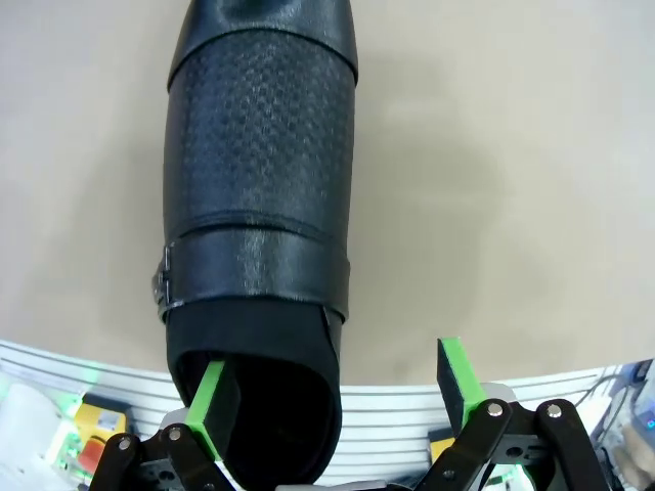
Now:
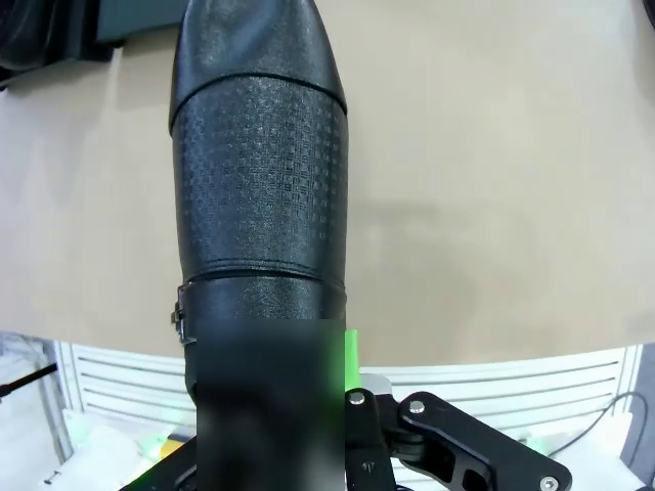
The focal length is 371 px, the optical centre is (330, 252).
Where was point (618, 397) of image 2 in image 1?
[602, 379]
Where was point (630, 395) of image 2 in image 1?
[614, 378]
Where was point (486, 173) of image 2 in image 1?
[533, 105]
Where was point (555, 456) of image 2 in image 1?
hidden
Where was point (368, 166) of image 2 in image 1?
hidden
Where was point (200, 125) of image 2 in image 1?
moved
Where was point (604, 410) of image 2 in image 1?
[584, 392]
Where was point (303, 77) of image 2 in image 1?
moved
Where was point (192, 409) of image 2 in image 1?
[108, 370]
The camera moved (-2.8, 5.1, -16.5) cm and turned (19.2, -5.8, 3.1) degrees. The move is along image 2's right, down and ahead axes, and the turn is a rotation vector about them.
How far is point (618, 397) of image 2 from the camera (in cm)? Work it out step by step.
In image 1: (602, 379)
Lens distortion: too large to triangulate
Estimated depth ≈ 48.8 cm
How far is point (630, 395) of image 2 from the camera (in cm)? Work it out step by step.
In image 1: (614, 378)
Lens distortion: too large to triangulate
Estimated depth ≈ 48.8 cm
